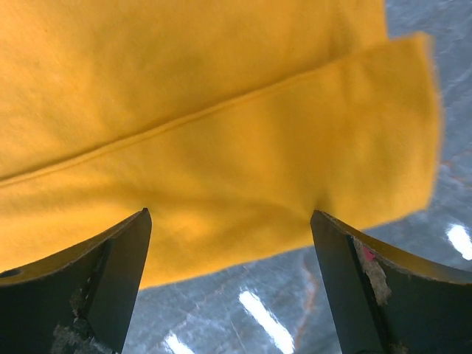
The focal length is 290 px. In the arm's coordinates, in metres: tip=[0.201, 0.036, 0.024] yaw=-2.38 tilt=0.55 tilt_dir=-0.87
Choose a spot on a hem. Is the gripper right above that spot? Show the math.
Hem: at (221, 184)
Spot straight below the gripper: (230, 210)
Error right in the picture ≈ -0.005 m
Error up in the picture ≈ 0.015 m
Picture right, in the arm's axes = (cos(yaw), sin(yaw)) = (cos(-2.38), sin(-2.38)) = (-0.724, -0.690)
Picture up, in the arm's axes = (-sin(yaw), cos(yaw)) = (0.690, -0.724)
Move = error right · picture right + error up · picture up = -0.005 · (-0.724, -0.690) + 0.015 · (0.690, -0.724) = (0.014, -0.007) m
New position = tip + move = (0.201, 0.036) + (0.014, -0.007) = (0.215, 0.029) m
Length of the move = √(0.014² + (-0.007)²) = 0.016 m
Lined up (within 0.02 m)? 0.016 < 0.02, so yes
